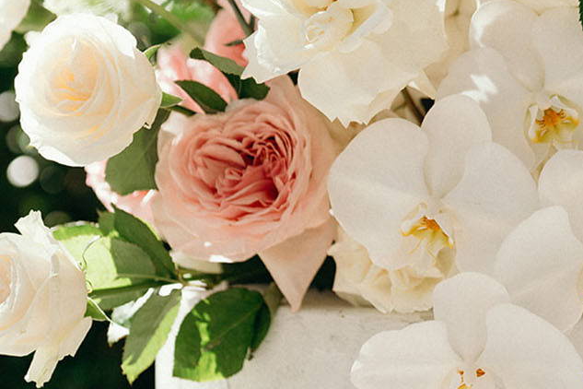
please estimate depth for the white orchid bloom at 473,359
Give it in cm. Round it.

81 centimetres

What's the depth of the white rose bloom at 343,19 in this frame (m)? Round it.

0.81 metres

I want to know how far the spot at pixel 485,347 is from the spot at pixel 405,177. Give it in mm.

96 millimetres

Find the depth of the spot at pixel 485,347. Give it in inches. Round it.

32 inches

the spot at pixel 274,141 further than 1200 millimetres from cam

no

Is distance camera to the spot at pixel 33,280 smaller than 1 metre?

yes

